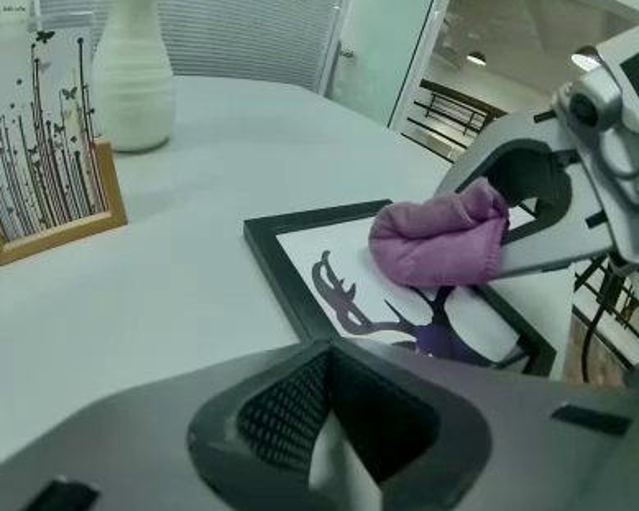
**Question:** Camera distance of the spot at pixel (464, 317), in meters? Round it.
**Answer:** 0.16 meters

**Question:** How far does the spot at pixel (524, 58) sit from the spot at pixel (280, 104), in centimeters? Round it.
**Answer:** 485 centimeters

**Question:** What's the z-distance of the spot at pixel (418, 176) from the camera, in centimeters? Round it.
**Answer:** 35 centimeters

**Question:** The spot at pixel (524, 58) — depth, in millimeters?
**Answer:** 2500 millimeters

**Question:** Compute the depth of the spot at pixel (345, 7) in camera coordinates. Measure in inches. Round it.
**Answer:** 38 inches

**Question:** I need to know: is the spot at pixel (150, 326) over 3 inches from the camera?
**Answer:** Yes

